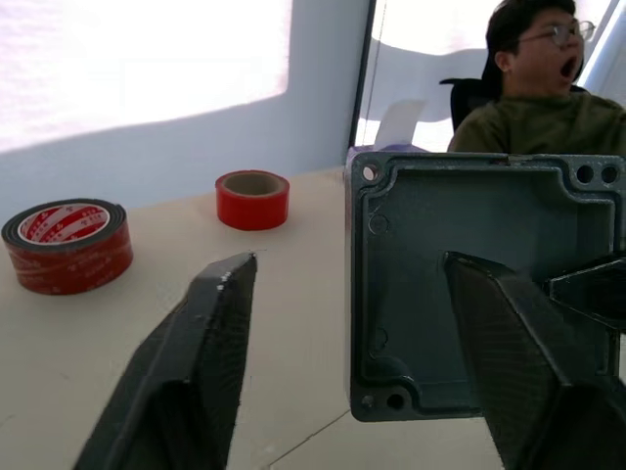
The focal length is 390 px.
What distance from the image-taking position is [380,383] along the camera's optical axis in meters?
0.107

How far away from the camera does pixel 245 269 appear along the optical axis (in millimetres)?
90

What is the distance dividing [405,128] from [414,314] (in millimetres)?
681

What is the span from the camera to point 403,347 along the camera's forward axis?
0.106 m

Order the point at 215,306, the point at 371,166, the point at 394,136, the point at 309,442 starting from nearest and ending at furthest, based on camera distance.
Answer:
1. the point at 215,306
2. the point at 371,166
3. the point at 309,442
4. the point at 394,136

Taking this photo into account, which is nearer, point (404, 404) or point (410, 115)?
point (404, 404)

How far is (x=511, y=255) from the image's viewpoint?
0.110m

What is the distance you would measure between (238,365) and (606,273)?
102 millimetres

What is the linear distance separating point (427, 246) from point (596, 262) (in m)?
0.048

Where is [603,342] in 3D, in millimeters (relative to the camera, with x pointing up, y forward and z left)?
(-31, 109, -84)

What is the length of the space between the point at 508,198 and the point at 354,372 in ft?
0.217

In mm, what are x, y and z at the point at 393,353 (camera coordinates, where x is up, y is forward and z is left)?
(-33, 106, -22)

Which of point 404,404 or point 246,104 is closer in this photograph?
point 404,404

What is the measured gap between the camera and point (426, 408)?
0.102m

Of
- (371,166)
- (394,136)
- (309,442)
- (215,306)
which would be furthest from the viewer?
(394,136)

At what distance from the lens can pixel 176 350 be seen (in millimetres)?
61

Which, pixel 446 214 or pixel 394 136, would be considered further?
pixel 394 136

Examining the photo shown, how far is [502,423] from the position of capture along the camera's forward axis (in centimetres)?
7.1

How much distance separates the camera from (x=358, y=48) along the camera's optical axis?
3.214ft

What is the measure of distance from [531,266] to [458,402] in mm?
44

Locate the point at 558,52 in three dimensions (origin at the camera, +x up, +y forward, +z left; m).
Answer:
(0.399, 0.832, -0.543)

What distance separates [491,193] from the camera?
10.9cm

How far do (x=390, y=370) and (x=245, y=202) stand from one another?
1.313ft
